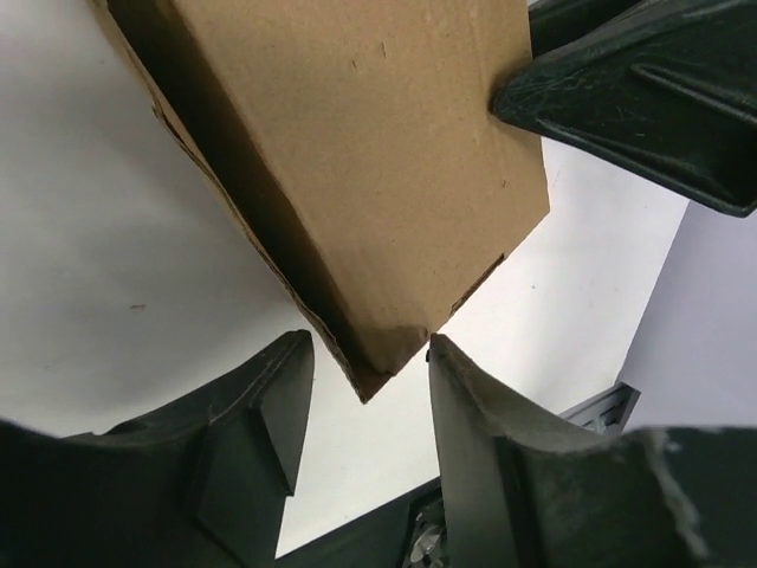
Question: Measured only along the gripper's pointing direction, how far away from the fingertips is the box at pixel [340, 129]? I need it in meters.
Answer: ~0.009 meters

